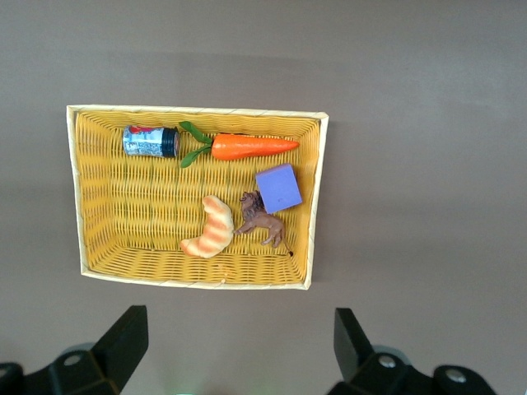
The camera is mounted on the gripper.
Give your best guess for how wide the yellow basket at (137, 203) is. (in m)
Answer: Approx. 0.383 m
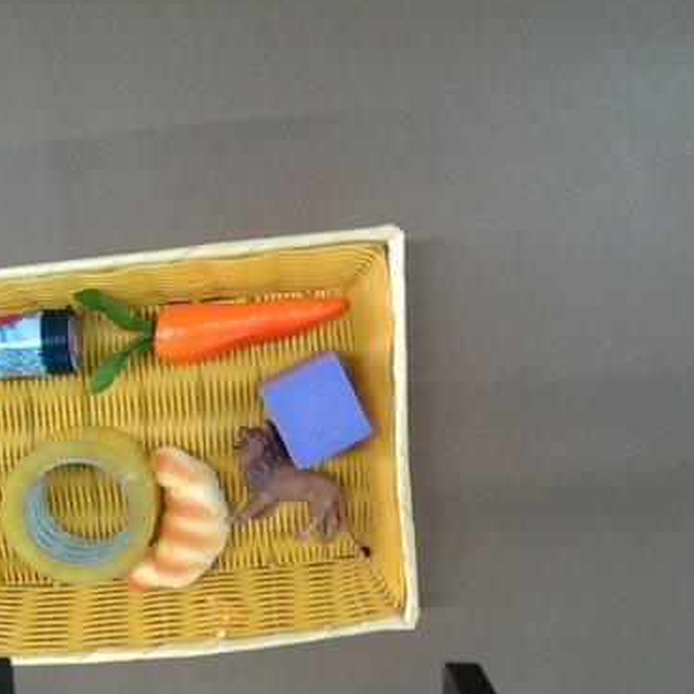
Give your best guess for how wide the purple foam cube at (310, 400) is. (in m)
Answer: Approx. 0.058 m
